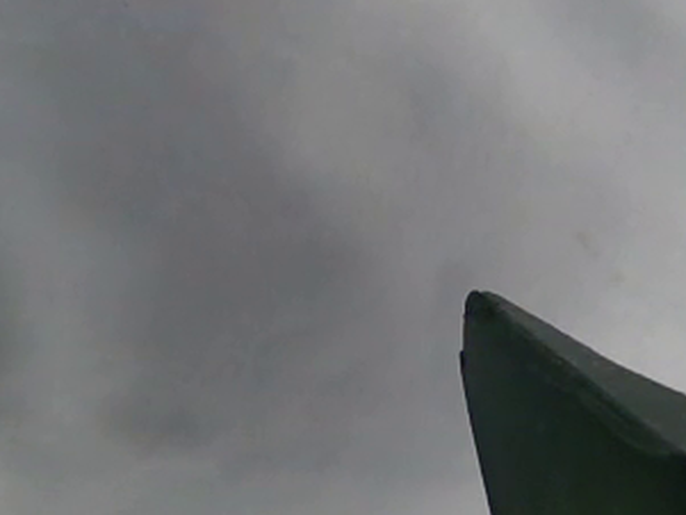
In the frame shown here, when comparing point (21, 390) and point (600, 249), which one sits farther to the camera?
point (600, 249)

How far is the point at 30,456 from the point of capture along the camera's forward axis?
16.8 centimetres

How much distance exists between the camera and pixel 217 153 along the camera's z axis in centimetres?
15.2

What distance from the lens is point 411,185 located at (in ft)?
0.549

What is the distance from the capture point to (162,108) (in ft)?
0.477

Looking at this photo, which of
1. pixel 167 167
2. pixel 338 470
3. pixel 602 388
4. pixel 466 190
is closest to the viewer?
pixel 602 388

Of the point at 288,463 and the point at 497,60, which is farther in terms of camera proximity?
the point at 288,463

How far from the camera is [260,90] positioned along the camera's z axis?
5.89 inches

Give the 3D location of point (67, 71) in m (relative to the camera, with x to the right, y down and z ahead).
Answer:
(-0.044, -0.030, 0.138)

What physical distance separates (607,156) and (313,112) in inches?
2.41

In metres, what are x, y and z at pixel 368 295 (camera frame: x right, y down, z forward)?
(0.004, 0.007, 0.176)

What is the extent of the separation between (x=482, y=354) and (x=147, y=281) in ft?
0.197

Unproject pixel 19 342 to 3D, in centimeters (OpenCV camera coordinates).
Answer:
(-5.8, 1.5, 15.6)

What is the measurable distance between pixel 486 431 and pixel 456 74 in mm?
62

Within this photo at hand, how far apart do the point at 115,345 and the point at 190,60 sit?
55mm

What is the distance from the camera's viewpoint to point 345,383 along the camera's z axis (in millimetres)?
183

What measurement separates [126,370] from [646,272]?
0.358 ft

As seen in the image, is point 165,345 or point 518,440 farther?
point 165,345

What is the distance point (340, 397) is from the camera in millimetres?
185

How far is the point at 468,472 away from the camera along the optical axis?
0.205 metres

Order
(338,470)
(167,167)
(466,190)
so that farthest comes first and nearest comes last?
(338,470), (466,190), (167,167)

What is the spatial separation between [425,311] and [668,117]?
0.197ft

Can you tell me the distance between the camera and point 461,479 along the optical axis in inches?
8.09
